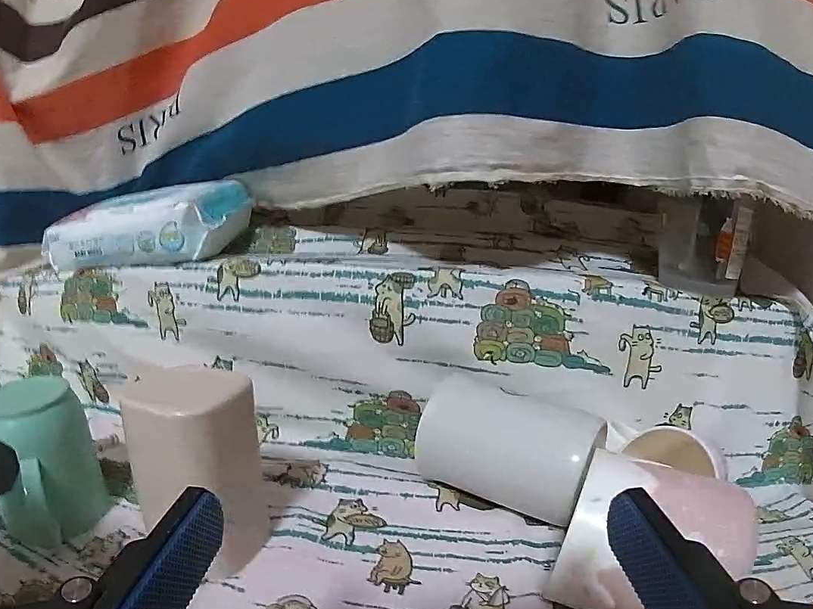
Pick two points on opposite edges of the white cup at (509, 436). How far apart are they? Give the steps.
True span ≈ 7.2 cm
Endpoints: (487, 500), (524, 396)
Span in the image = √((524 − 487)² + (500 − 396)²) = 110 px
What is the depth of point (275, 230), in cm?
44.8
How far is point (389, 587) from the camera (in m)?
0.232
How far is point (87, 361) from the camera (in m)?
0.378
